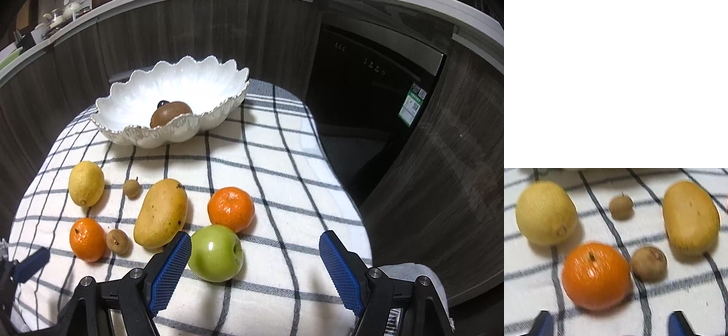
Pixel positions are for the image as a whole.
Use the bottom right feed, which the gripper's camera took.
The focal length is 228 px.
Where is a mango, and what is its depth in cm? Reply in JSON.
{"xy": [690, 222], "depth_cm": 16.7}
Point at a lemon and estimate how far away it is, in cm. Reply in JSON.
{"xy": [546, 212], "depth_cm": 17.2}
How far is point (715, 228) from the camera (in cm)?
16.7
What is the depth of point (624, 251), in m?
0.195
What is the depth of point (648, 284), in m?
0.172
